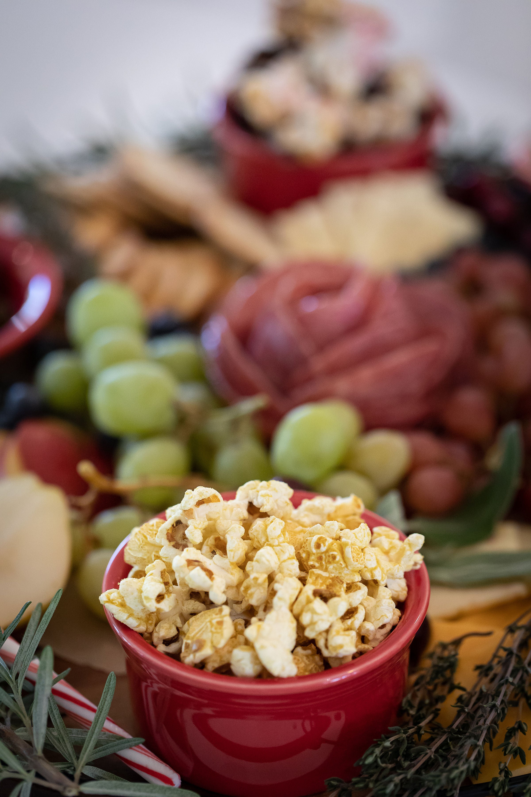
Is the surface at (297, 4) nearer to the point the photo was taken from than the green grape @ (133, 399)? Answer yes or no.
no

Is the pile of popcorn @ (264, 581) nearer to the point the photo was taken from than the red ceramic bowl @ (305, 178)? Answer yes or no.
yes

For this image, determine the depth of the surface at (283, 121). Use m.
0.48 m

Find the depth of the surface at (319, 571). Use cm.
25 cm

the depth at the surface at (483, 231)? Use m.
0.50 m

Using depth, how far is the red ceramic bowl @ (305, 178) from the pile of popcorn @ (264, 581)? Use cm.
28 cm

